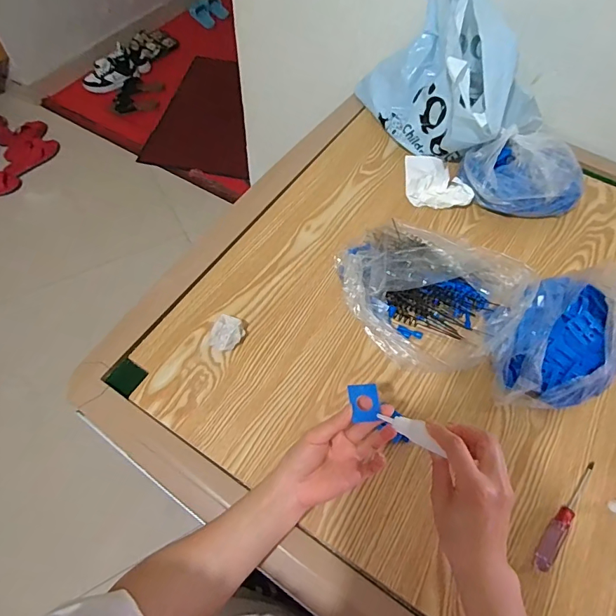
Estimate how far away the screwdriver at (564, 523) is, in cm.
50.2
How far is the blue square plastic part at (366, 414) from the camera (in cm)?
45.0
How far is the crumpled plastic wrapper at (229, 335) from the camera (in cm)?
59.3
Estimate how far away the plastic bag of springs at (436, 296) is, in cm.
62.2
